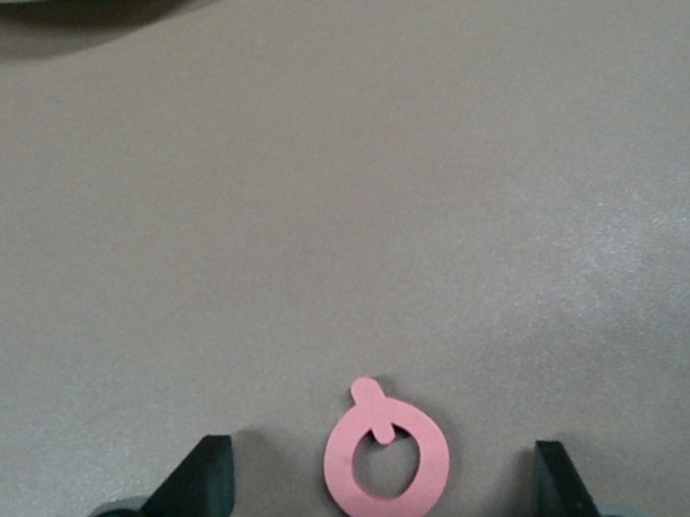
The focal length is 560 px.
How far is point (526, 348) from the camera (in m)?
0.160
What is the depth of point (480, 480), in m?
0.149
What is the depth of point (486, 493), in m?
0.149
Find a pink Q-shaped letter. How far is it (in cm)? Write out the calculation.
Position in the image: (377, 413)
Opposite edges: (331, 435), (444, 485)
Apparent size = √((444 − 331)² + (485 − 435)²) = 124 px
True size ≈ 3.3 cm
Distance = focal length × true size / apparent size = 560 × 3.3 / 124 = 14.9 cm
